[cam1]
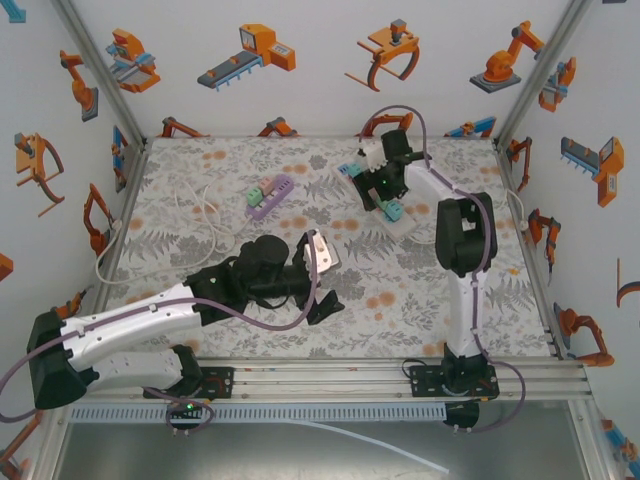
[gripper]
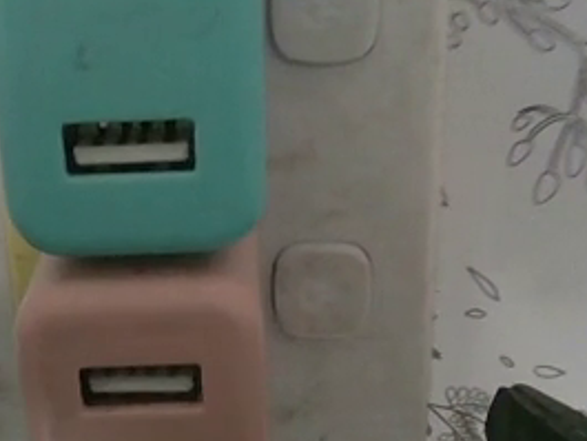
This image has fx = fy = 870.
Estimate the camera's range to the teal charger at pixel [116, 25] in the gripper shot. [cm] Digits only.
8.1
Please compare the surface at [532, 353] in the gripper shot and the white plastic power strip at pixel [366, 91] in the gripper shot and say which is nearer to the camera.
white plastic power strip at pixel [366, 91] in the gripper shot
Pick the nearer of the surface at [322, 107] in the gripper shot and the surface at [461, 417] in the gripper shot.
surface at [322, 107] in the gripper shot
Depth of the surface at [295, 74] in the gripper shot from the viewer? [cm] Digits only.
12.7
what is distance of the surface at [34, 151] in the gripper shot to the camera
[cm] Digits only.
8.2
